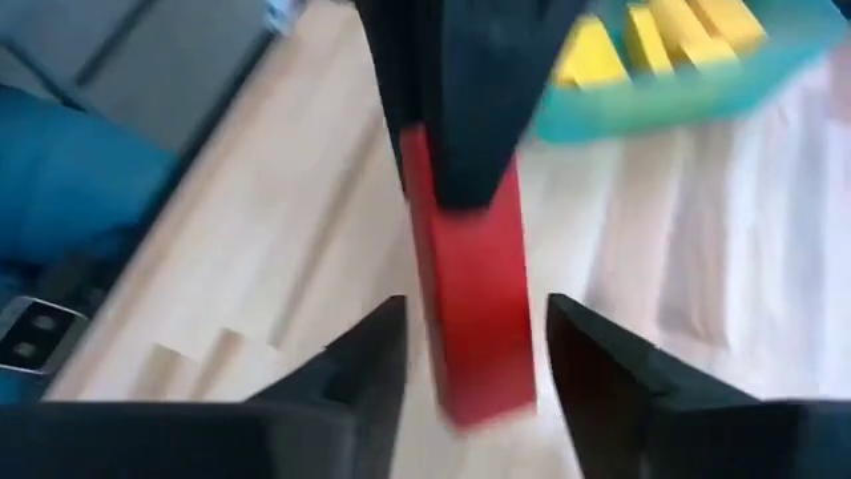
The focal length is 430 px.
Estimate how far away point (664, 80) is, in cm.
26.6
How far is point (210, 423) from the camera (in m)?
0.035
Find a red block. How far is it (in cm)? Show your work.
Position in the image: (471, 254)
Endpoints: (420, 280), (524, 265)
Size in pixels = √((524 − 420)² + (280 − 265)²) = 105 px
Real size ≈ 2.4 cm
Depth = focal length × real size / size in pixels = 430 × 2.4 / 105 = 9.8 cm
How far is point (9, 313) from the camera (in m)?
0.256
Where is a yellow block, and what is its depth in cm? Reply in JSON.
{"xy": [645, 47], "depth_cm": 31.8}
